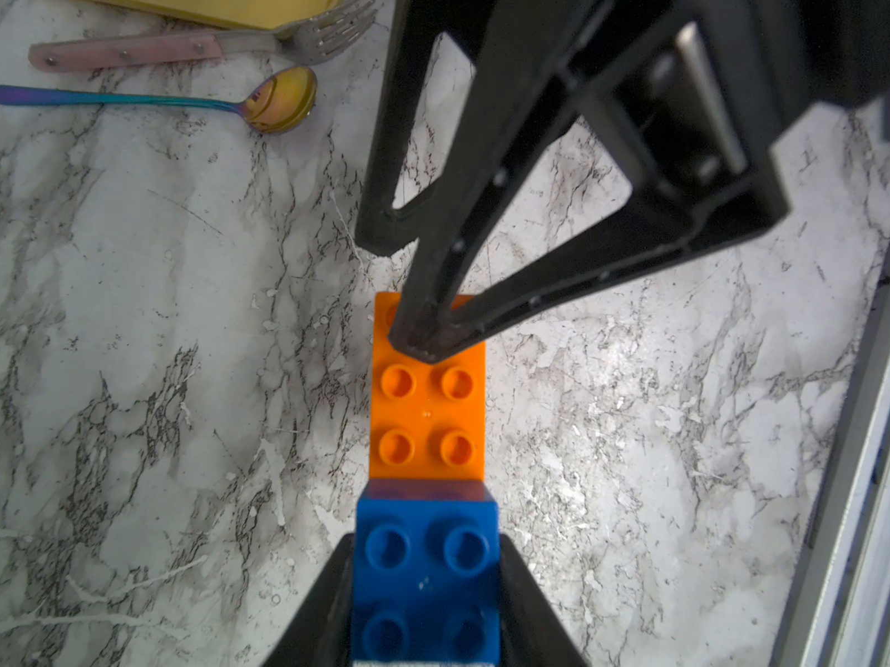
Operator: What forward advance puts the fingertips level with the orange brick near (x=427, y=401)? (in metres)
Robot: Around 0.018 metres.
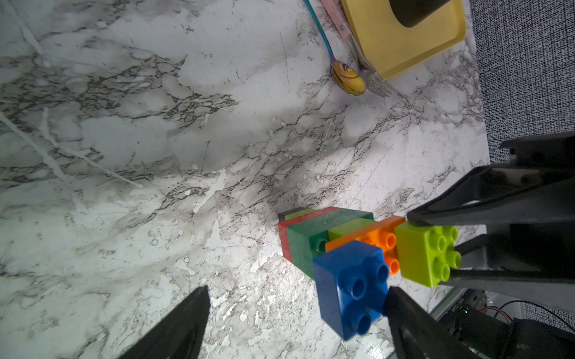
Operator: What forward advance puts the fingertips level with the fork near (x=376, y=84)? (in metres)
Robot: Around 0.257 metres.
